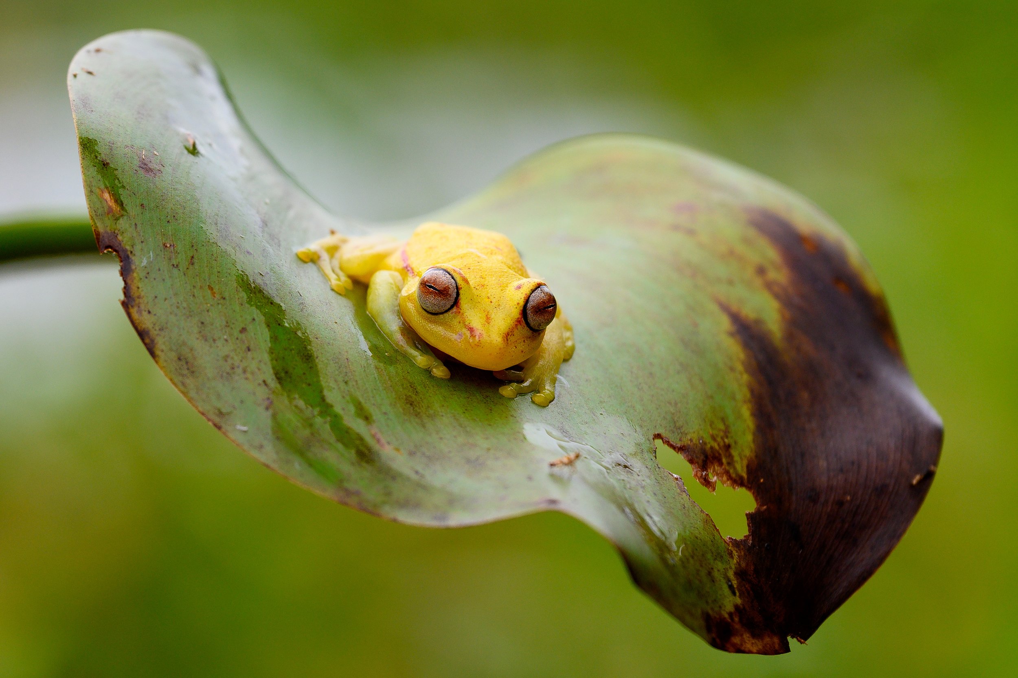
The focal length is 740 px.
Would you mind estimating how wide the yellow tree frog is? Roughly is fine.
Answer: 15 millimetres.
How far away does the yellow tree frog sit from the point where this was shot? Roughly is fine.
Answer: 73 millimetres.
